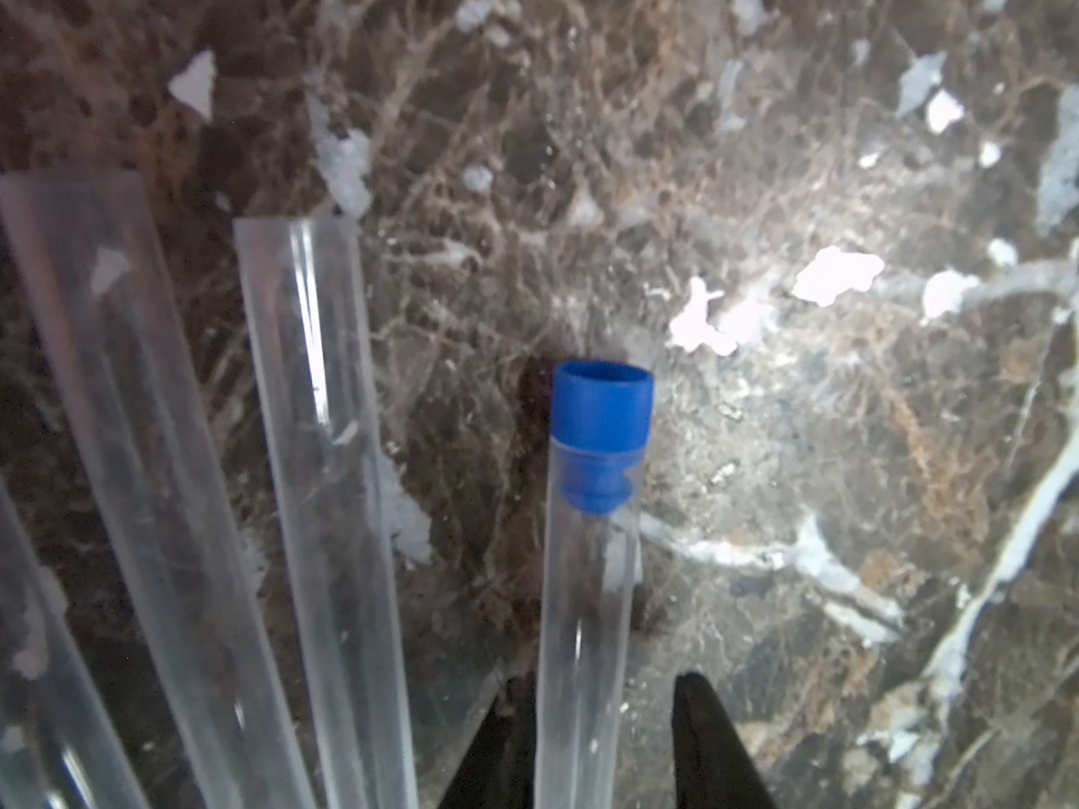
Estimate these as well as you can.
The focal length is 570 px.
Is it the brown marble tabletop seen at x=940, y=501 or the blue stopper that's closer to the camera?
The blue stopper is nearer.
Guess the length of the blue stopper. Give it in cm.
It measures roughly 2.4 centimeters.
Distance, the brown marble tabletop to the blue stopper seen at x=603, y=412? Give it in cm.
Around 6.9 centimeters, point to point.
